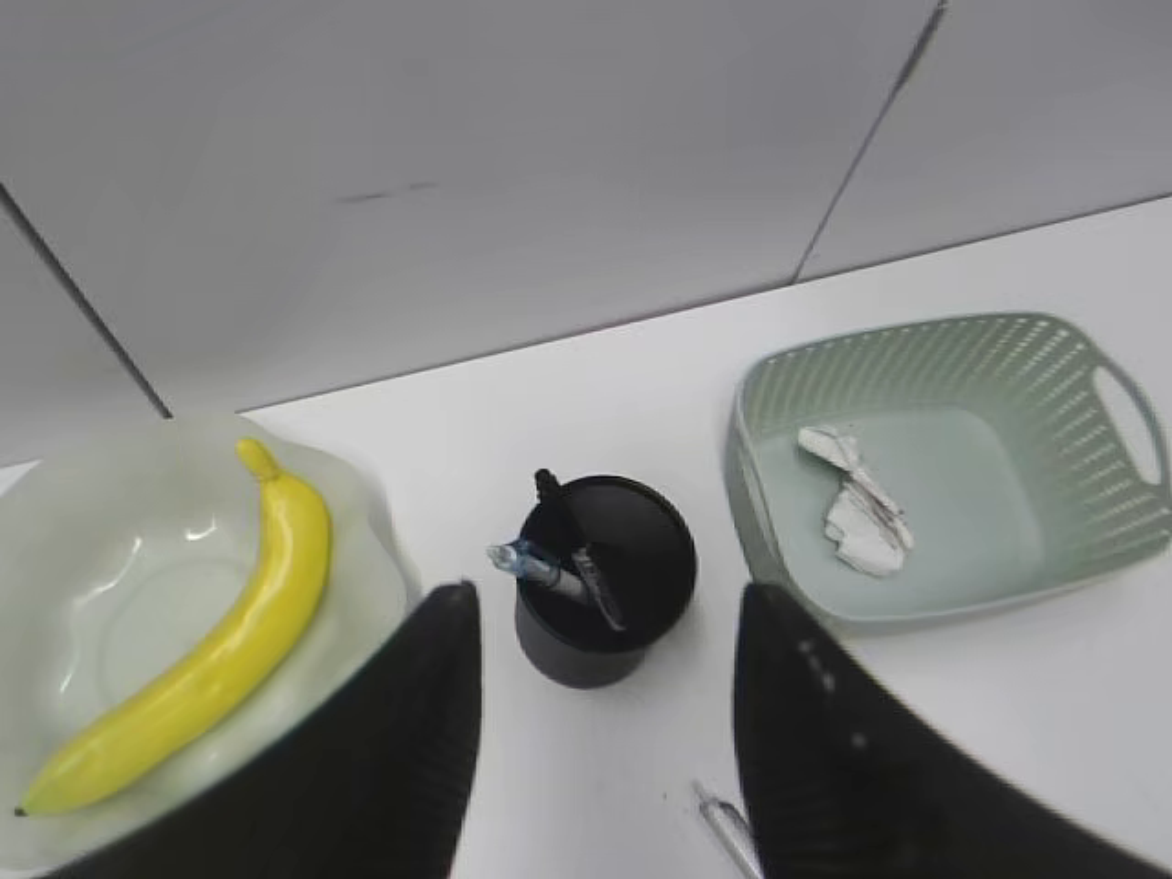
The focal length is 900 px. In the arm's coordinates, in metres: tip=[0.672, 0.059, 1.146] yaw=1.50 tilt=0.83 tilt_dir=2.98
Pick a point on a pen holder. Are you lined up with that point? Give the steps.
Pen holder: pixel (641, 541)
Going straight down, the gripper lands at: (517, 796)
Gap right in the picture: about 0.052 m
Gap up in the picture: about 0.106 m
Picture right, in the arm's axes = (cos(yaw), sin(yaw)) = (cos(1.50), sin(1.50)) = (0.071, 0.997)
Picture up, in the arm's axes = (-sin(yaw), cos(yaw)) = (-0.997, 0.071)
Move = gap right * picture right + gap up * picture up = 0.052 * (0.071, 0.997) + 0.106 * (-0.997, 0.071) = (-0.102, 0.059) m
Goal = tip + move = (0.672, 0.059) + (-0.102, 0.059) = (0.570, 0.118) m
Length of the move = sqrt((-0.102)^2 + 0.059^2) = 0.118 m
Lined up (within 0.02 m)? 0.118 >= 0.02, so no
